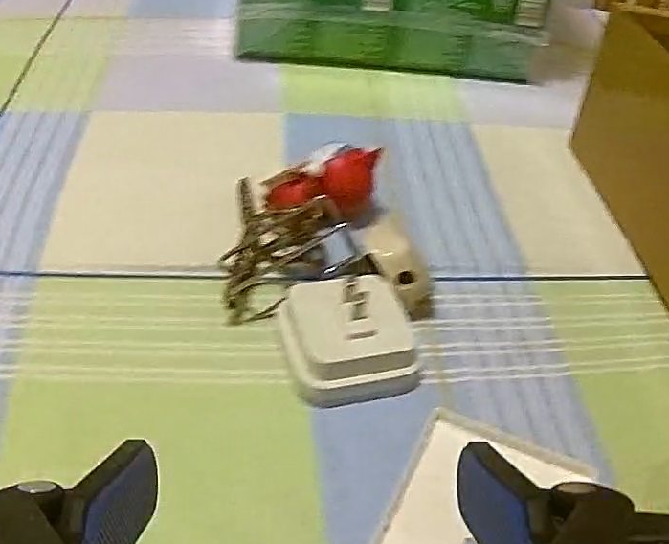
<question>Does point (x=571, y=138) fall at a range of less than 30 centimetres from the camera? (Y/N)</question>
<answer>N</answer>
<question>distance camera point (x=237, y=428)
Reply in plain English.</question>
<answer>I'd say 32.8 centimetres.</answer>
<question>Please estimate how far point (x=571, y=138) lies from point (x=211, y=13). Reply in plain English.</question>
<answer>They're about 35.5 centimetres apart.</answer>
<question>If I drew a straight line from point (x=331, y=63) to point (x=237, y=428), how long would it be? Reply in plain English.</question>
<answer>approx 37.0 centimetres</answer>
